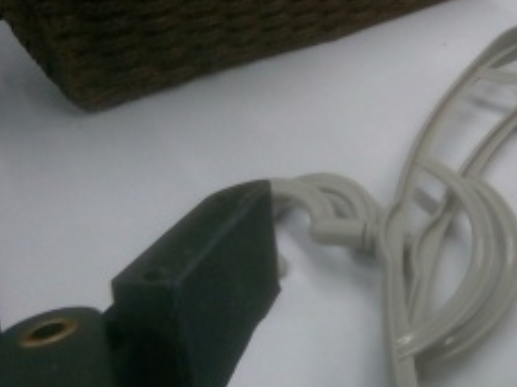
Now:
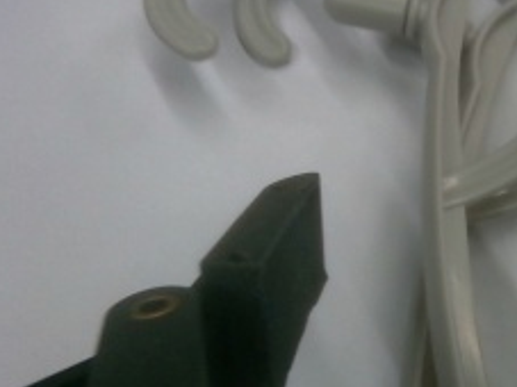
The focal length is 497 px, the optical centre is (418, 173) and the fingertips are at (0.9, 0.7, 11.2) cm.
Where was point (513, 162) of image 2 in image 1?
[446, 321]
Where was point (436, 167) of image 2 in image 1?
[390, 332]
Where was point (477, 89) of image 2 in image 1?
[417, 277]
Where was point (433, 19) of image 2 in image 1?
[382, 235]
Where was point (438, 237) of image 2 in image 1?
[396, 379]
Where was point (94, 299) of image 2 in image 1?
out of view
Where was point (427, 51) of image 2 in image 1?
[379, 256]
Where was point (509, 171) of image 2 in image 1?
[445, 324]
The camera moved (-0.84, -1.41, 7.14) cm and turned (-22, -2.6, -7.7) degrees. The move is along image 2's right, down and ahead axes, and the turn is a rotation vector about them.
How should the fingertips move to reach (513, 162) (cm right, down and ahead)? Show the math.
Match in image 1: (446, 321)
Lens distortion: small
With the camera's turn undone = (446, 321) rotated by (22, 2.6, 7.7) degrees = (461, 130)
Shift in x = 461 - 513 = -52 px
Pixels from centre = 461 - 418 = 43 px
Depth = (focal length × move right - pixels from centre × move ahead) / shift = (497 × (-0.84) - 43 × 7.14) / (-52) = (-417.48 - 307.02) / (-52) = -724.5 / (-52) = 13.9 cm
Right of the camera = (x - centre x) × depth / focal length = (513 - 418) × 13.9 / 497 = 2.7 cm
Down from the camera = (y - centre y) × depth / focal length = (162 - 173) × 13.9 / 497 = -0.3 cm
Offset = (right, down, depth) - fingertips = (2.7, -0.3, 13.9) - (0.9, 0.7, 11.2) = (1.8, -1.0, 2.7) cm
Between the fingers? no
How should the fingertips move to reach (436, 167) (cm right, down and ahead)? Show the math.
Match in image 1: (390, 332)
Lens distortion: small
With the camera's turn undone = (390, 332) rotated by (22, 2.6, 7.7) degrees = (406, 133)
Shift in y = 133 - 167 = -34 px
Pixels from centre = 133 - 173 = -40 px
Depth = (focal length × move down - pixels from centre × move ahead) / shift = (497 × (-1.41) - (-40) × 7.14) / (-34) = (-700.77 - (-285.6)) / (-34) = -415.17 / (-34) = 12.2 cm
Right of the camera = (x - centre x) × depth / focal length = (436 - 418) × 12.2 / 497 = 0.4 cm
Down from the camera = (y - centre y) × depth / focal length = (167 - 173) × 12.2 / 497 = -0.1 cm
Offset = (right, down, depth) - fingertips = (0.4, -0.1, 12.2) - (0.9, 0.7, 11.2) = (-0.5, -0.8, 1.0) cm
Between the fingers? maybe
